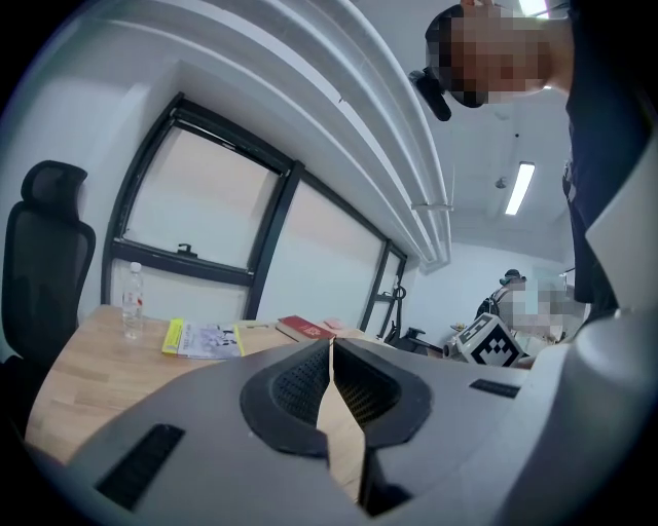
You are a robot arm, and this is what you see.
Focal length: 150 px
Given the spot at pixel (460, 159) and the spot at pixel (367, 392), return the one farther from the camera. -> spot at pixel (460, 159)
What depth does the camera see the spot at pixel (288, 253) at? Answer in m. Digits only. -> 1.21
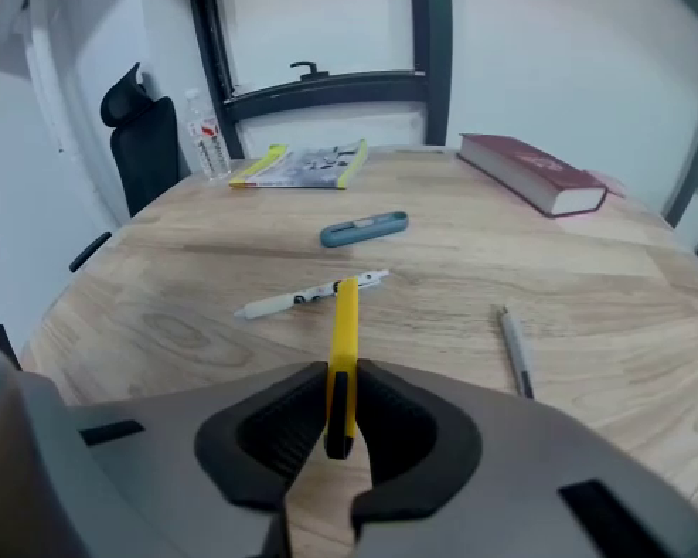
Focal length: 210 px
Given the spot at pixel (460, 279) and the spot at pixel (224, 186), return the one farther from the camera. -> spot at pixel (224, 186)
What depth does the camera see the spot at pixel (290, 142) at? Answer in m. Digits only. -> 0.84
